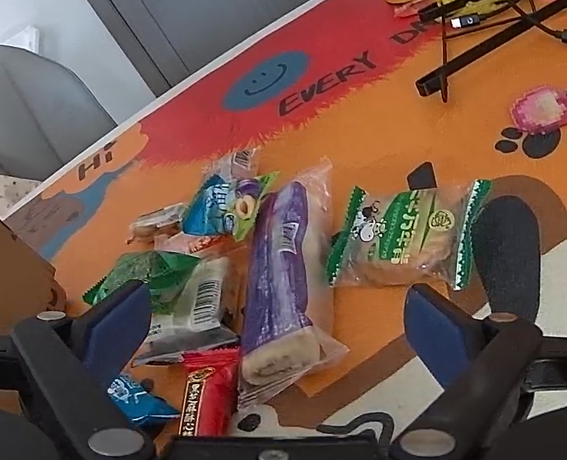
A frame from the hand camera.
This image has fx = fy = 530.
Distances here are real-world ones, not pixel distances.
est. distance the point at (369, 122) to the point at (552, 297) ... 20 cm.
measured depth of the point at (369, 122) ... 37 cm.
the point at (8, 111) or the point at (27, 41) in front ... The point at (8, 111).
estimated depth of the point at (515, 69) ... 33 cm.
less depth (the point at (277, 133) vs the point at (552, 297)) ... The point at (552, 297).
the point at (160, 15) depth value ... 184 cm.
